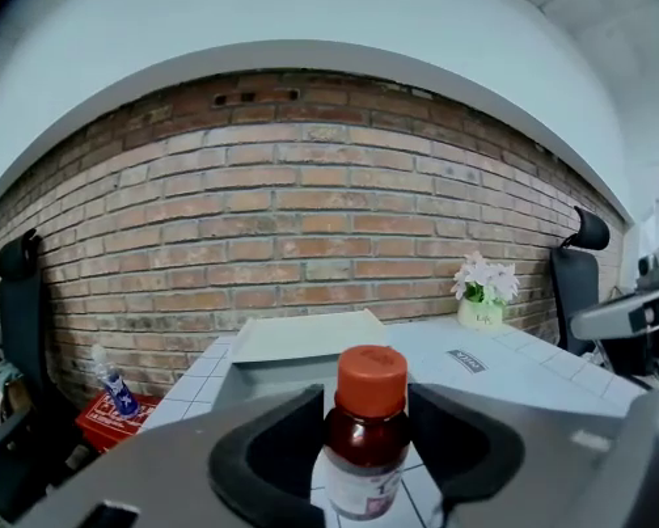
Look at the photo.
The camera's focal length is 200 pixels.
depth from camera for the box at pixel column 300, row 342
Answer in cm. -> 29.0cm
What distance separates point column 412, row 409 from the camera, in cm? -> 7.4cm
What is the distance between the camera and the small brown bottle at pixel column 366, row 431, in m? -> 0.065m
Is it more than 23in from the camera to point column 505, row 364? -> No
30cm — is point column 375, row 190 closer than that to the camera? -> No
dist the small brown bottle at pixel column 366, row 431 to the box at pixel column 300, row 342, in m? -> 0.238m
